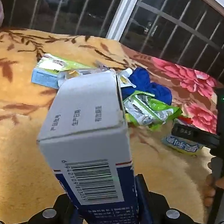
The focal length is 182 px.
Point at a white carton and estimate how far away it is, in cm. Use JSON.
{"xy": [88, 134], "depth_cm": 5.6}
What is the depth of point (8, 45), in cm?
38.3
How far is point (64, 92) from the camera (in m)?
0.08
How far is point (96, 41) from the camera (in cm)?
60.1
